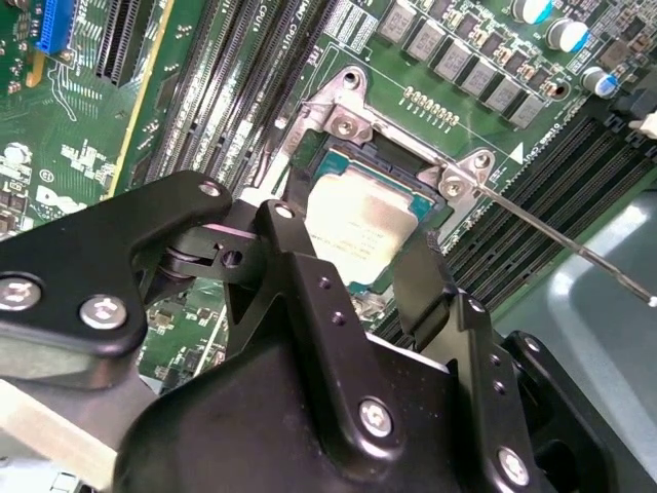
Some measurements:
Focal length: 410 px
* **camera-to-point at <76, 397> distance:** 6 cm
* **distance camera to the point at <453, 308>:** 11 cm
* **the point at <136, 400> distance from lens:** 6 cm
* **camera depth of the point at <355, 287>:** 18 cm
* **distance camera to the point at <482, 230>:** 16 cm
* **the point at <609, 181> range from camera:** 15 cm
